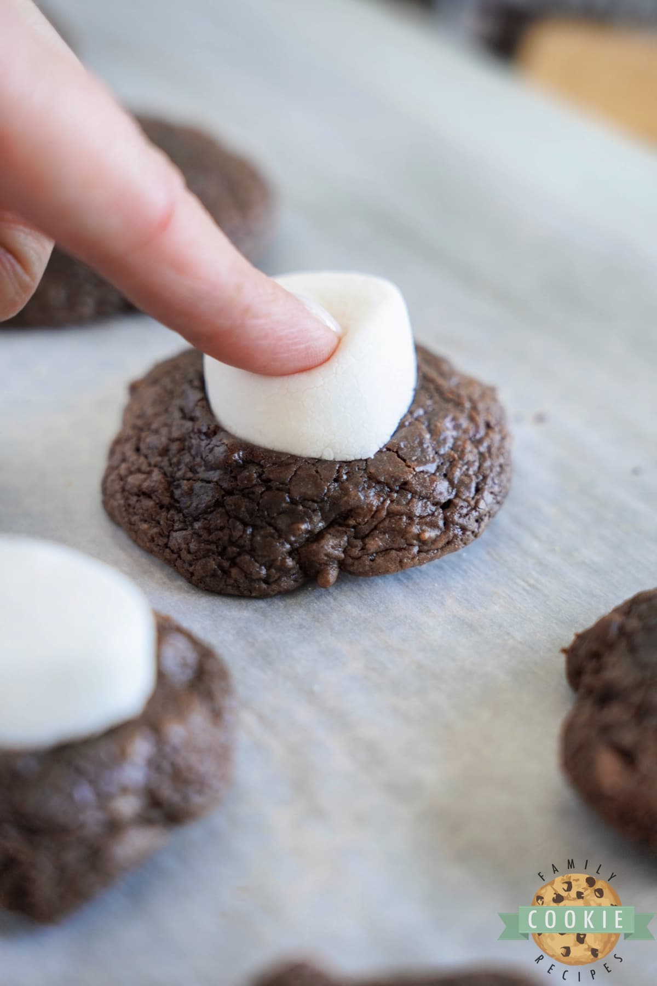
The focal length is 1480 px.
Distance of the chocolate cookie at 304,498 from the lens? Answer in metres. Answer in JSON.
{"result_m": 0.219}
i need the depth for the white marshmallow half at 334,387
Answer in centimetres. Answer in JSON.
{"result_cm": 21.3}
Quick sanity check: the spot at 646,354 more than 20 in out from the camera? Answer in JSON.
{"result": false}
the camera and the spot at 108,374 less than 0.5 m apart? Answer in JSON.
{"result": true}
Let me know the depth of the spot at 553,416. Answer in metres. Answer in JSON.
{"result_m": 0.271}
